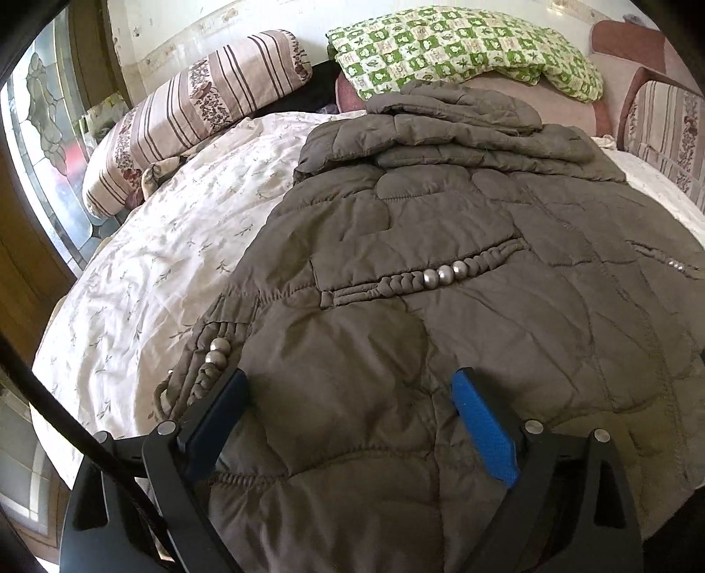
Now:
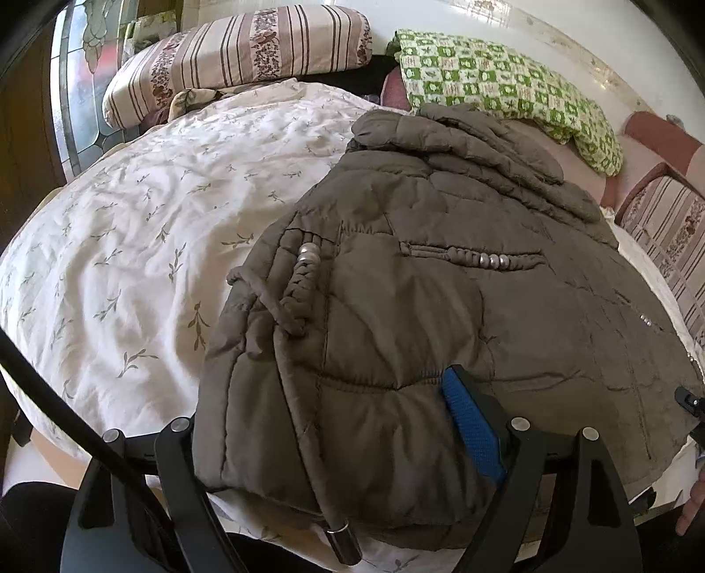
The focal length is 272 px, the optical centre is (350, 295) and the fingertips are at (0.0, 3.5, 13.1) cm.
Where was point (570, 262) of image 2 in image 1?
[565, 227]
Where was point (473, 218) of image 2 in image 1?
[422, 222]
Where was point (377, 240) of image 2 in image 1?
[292, 303]
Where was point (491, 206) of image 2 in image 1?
[450, 194]
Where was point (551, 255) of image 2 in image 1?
[533, 231]
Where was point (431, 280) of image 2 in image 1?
[342, 336]
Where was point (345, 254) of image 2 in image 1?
[252, 337]
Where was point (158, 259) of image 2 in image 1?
[134, 359]
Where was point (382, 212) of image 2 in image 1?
[308, 259]
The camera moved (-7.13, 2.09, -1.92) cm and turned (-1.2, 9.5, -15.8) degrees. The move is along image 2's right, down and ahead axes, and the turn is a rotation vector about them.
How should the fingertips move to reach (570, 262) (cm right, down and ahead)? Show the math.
Match in image 1: (565, 227)
Lens distortion: too large to triangulate
Depth: about 19.3 cm
Right of the camera: about 20.7 cm
Down from the camera: about -3.1 cm
Offset = (right, down, depth) - fingertips = (20.7, -3.1, 19.3) - (0.0, 3.5, 13.1) = (20.7, -6.6, 6.2) cm
Between the fingers? no
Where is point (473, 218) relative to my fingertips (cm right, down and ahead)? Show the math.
Match in image 1: (422, 222)
Lens distortion: too large to triangulate
Depth: about 20.4 cm
Right of the camera: about 10.2 cm
Down from the camera: about -6.4 cm
Offset = (right, down, depth) - fingertips = (10.2, -6.4, 20.4) - (0.0, 3.5, 13.1) = (10.2, -9.9, 7.3) cm
Between the fingers? no
